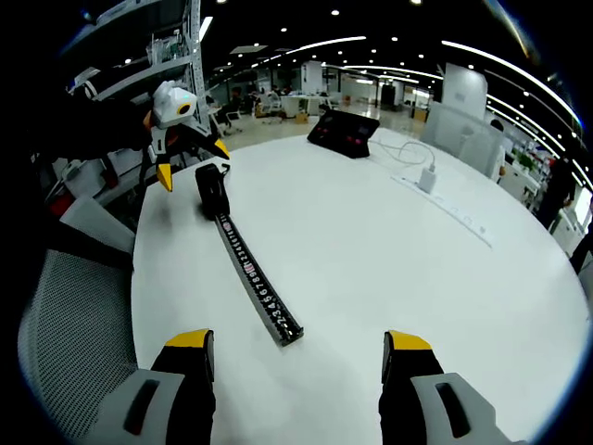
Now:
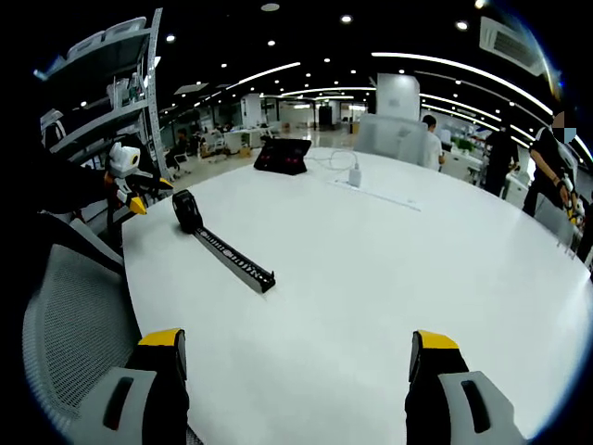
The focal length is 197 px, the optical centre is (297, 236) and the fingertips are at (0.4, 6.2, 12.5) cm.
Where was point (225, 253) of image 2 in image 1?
[241, 257]
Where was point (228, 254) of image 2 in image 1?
[243, 259]
